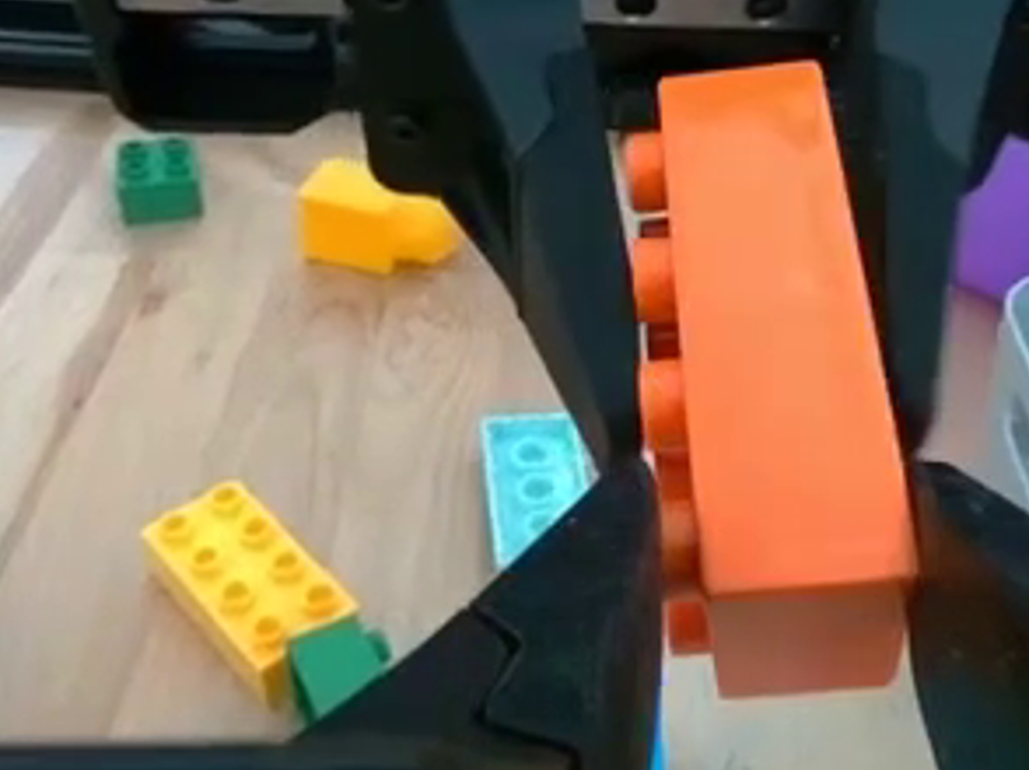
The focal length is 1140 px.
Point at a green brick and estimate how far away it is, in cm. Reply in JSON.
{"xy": [337, 656], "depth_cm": 29.1}
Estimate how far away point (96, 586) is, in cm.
33.4
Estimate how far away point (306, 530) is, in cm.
35.8
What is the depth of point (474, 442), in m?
0.396
